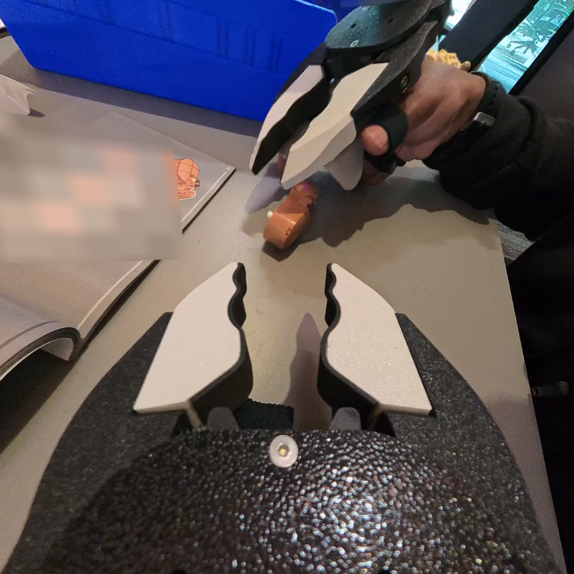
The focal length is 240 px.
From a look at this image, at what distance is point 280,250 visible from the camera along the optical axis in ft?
0.659

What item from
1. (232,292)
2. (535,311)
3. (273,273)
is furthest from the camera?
(535,311)

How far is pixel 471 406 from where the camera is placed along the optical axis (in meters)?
0.061

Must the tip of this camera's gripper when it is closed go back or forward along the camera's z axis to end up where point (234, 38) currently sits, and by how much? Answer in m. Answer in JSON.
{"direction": "forward", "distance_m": 0.066}

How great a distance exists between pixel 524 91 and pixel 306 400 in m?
0.983

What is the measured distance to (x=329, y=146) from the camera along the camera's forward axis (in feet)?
0.491

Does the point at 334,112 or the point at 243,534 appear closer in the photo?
the point at 243,534

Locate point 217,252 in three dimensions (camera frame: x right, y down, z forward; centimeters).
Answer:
(-5.4, -2.7, 18.6)

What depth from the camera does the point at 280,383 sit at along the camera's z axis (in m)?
0.153

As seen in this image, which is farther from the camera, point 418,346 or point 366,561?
point 418,346

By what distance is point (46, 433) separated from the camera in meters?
0.117

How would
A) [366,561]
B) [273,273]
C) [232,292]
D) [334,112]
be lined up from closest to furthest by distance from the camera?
[366,561]
[232,292]
[334,112]
[273,273]

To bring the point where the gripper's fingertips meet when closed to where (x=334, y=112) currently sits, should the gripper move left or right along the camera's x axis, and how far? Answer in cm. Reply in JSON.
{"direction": "right", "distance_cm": 3.0}

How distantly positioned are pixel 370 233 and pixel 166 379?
218 millimetres

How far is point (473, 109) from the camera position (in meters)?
0.204

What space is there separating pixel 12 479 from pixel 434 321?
0.272 meters

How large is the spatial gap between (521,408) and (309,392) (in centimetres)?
17.0

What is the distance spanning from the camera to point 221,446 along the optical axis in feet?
0.162

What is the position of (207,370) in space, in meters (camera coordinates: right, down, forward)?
(-0.023, 0.024, 0.069)

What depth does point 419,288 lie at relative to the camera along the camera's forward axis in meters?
0.217

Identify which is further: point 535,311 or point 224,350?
point 535,311

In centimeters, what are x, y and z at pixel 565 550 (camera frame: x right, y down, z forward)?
(17.4, 16.5, 15.0)

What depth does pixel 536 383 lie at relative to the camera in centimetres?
19.9

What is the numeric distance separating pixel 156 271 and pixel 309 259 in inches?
4.59

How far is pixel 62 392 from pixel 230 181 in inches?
7.61

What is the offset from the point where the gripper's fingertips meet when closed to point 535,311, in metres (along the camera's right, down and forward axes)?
(0.231, 0.033, 0.081)

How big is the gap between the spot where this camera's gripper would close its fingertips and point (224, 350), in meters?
0.076
